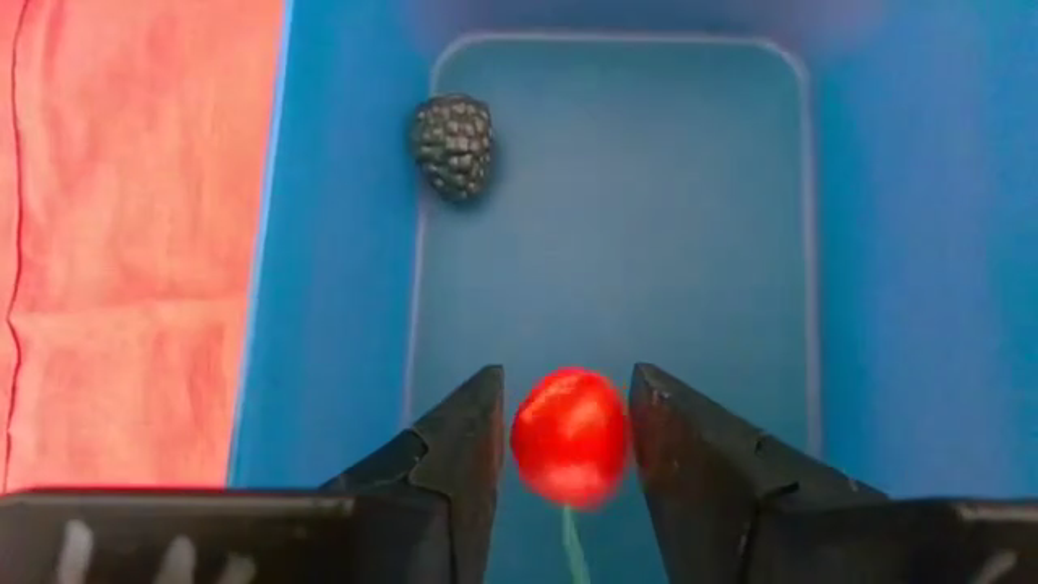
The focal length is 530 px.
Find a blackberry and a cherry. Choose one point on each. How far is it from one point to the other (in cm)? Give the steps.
Blackberry: pixel (453, 145), depth ≈ 13.4 cm
Cherry: pixel (570, 433), depth ≈ 9.9 cm
Difference across the image ≈ 7.0 cm
Depth difference = 13.4 − 9.9 = 3.5 cm
Straight-line distance = √(difference across the image² + depth difference²) = √(7.0² + 3.5²) = 7.8 cm
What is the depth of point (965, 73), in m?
0.106
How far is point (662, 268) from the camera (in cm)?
14.2
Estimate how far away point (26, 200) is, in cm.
15.6
